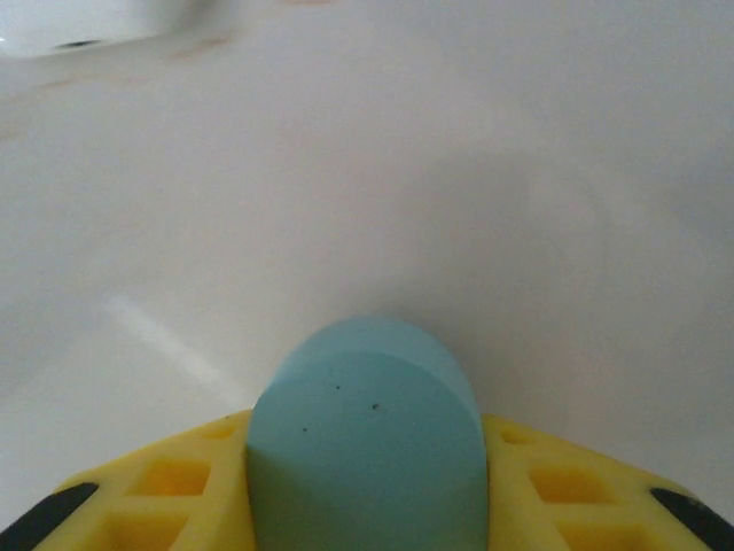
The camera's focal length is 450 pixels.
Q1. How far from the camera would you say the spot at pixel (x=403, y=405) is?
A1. Approximately 69 millimetres.

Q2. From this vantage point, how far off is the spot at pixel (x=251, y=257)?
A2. Approximately 108 millimetres.

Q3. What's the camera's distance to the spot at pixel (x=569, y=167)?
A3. Approximately 92 millimetres.

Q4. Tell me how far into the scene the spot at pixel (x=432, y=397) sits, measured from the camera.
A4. Approximately 69 millimetres.

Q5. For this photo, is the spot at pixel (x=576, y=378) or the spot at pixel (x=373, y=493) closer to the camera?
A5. The spot at pixel (x=373, y=493).

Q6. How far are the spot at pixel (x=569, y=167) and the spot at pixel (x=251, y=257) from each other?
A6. Approximately 73 millimetres.

